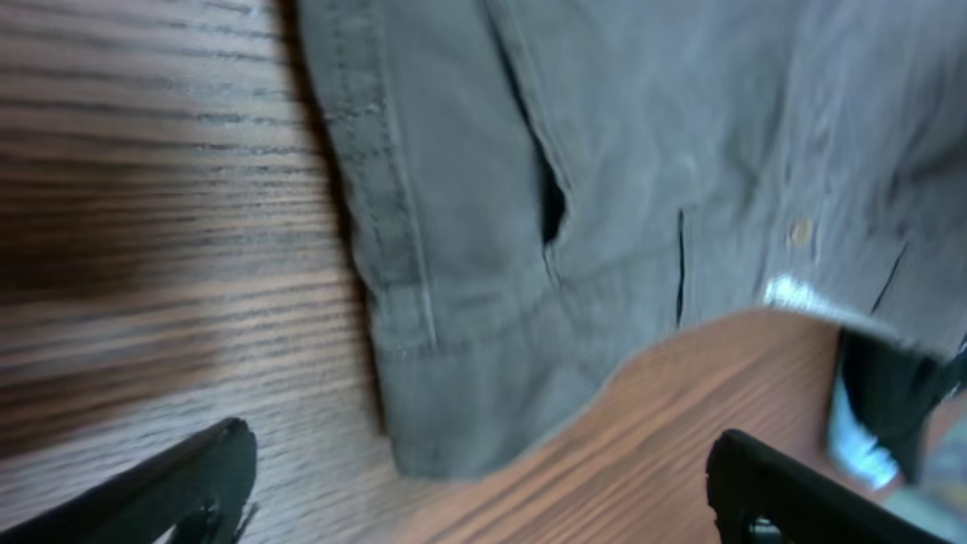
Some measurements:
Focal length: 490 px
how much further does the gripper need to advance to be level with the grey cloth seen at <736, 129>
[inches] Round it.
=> 6 inches.
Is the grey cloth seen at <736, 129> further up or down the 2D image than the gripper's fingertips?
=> Up.
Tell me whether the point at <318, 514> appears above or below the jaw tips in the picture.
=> Below.
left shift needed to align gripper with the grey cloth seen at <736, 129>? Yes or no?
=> No.
